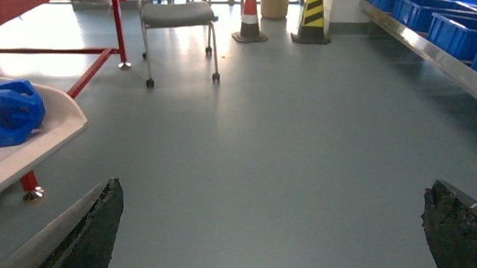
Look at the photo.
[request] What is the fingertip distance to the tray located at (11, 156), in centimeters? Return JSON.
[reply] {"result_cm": 24.2}
